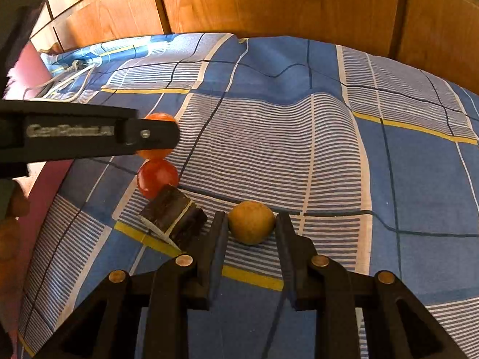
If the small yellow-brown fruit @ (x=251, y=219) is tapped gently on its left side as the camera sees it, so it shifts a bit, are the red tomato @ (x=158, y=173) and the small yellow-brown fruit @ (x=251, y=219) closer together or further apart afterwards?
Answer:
further apart
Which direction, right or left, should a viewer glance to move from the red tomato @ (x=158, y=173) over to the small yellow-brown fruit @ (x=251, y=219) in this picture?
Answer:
right
